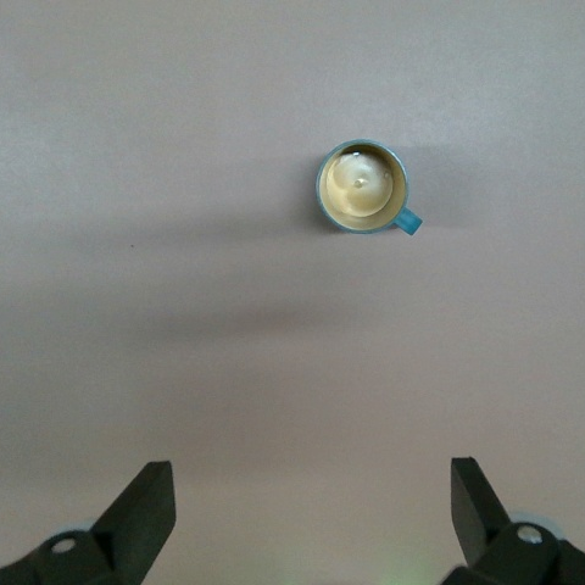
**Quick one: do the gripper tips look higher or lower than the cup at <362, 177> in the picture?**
The gripper tips are lower in the picture.

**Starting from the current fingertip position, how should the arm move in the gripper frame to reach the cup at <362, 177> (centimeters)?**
Approximately 3.3 cm to the right, 14.5 cm up and 36.3 cm forward.

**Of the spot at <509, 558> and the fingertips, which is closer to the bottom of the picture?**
The spot at <509, 558> is nearer the bottom of the picture than the fingertips.

